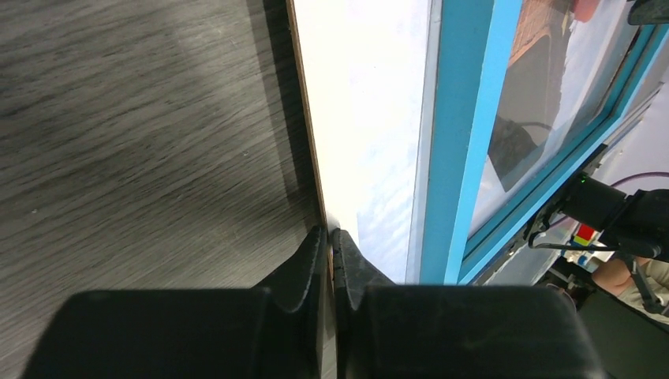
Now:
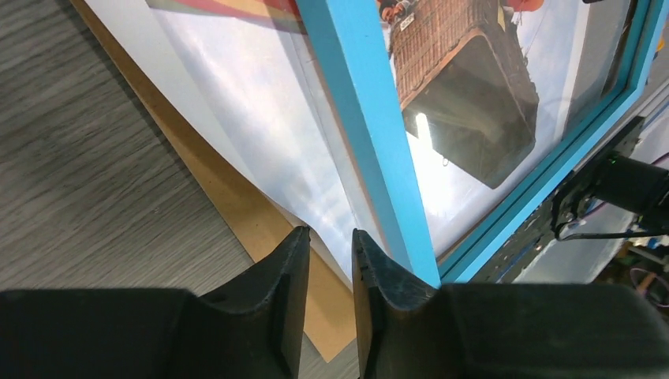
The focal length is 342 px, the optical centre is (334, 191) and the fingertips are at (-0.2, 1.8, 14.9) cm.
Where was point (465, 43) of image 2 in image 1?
[536, 40]
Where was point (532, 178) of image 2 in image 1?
[531, 186]
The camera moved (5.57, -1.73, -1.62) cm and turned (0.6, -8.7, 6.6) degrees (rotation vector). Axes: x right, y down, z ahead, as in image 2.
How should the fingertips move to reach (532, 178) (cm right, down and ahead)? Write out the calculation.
Same point in image 1: (531, 186)
Lens distortion: small
With the camera's turn undone = (531, 186) rotated by (-0.6, 8.7, -6.6) degrees = (605, 161)
Disparity in x = 605 − 532 = 73 px
Pixels from centre = 605 − 334 = 271 px
Depth = (focal length × move right − pixels from centre × move ahead) / disparity = (342 × 5.57 − 271 × (-1.62)) / 73 = (1904.94 − (-439.02)) / 73 = 2343.96 / 73 = 32.1 cm
Right of the camera ≈ 18.8 cm
Down from the camera ≈ -1.3 cm
Offset = (right, down, depth) − fingertips = (18.8, -1.3, 32.1) − (-0.2, 1.8, 14.9) = (19.0, -3.1, 17.2) cm
Between the fingers? no
